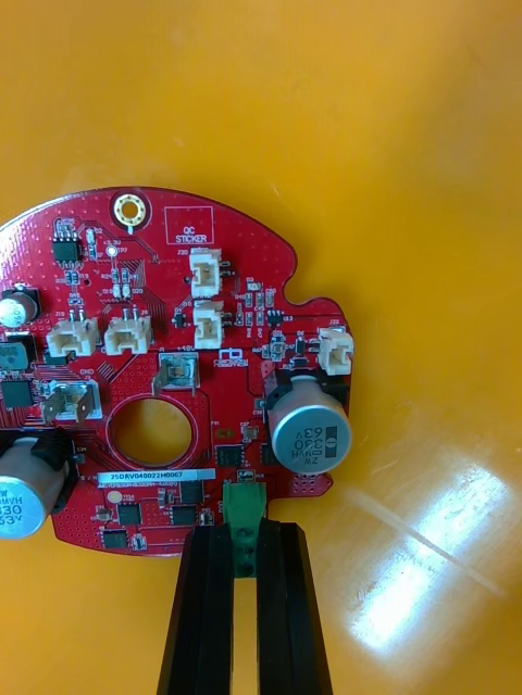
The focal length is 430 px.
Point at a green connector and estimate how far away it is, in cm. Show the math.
Pixel: (245, 508)
Opposite edges: (244, 482), (244, 577)
Size in pixels = 577 - 482 = 95 px
Physical size ≈ 2.1 cm
Depth = focal length · physical size / size in pixels = 430 · 2.1 / 95 = 9.5 cm
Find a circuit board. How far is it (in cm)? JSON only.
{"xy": [163, 359], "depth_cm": 9.3}
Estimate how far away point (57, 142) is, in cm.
9.5
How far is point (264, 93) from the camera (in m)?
0.092
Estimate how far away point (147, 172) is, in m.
0.096
